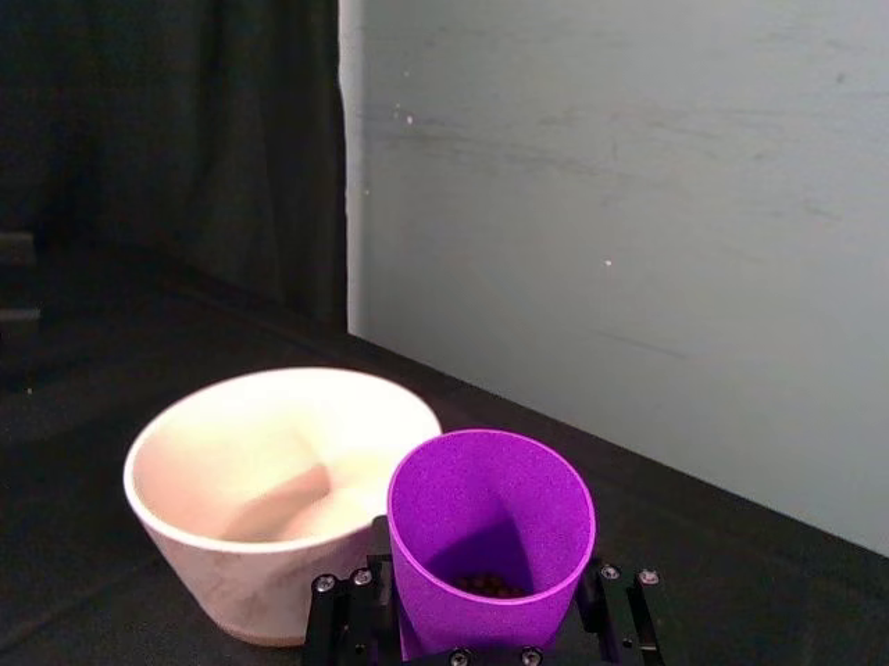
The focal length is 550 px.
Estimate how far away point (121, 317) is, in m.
0.53
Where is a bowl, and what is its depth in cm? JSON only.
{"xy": [238, 548], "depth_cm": 17.6}
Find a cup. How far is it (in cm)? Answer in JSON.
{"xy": [489, 521], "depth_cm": 15.9}
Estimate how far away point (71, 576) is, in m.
0.26
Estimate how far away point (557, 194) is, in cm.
69.0
